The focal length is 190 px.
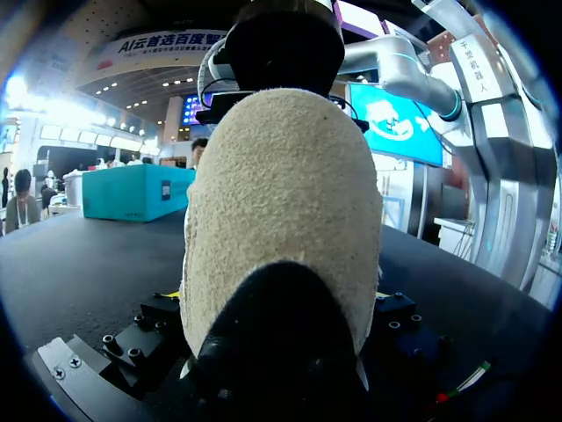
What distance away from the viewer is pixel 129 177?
13.12 inches

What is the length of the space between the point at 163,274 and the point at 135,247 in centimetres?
11.2

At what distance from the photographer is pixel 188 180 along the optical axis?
617 mm

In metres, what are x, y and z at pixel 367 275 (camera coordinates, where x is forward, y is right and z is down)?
(0.064, 0.034, 0.023)

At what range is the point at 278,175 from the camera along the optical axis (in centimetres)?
6.1

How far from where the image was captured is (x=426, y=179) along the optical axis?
1.45 metres

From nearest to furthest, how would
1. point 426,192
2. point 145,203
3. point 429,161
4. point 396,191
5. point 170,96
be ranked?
point 145,203, point 429,161, point 426,192, point 396,191, point 170,96

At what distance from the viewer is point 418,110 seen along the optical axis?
4.042 ft

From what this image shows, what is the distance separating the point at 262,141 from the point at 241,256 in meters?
0.04

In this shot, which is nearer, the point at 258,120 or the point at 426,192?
the point at 258,120

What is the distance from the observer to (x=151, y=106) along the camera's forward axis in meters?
5.26

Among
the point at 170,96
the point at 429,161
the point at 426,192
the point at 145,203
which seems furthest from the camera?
the point at 170,96

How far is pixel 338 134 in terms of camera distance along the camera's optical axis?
67mm

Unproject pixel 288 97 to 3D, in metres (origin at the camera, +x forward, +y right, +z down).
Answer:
(0.066, 0.004, -0.049)

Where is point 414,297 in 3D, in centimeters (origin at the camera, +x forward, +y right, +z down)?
(13.8, 13.7, 8.3)

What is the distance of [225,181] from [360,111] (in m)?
1.72

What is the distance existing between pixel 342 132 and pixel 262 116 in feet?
0.11

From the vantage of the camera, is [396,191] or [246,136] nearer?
[246,136]

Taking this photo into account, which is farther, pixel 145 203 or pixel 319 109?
pixel 145 203

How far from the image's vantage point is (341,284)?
0.190ft

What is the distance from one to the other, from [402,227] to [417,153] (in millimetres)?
997

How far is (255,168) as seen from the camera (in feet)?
0.20

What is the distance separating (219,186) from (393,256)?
11.30 inches
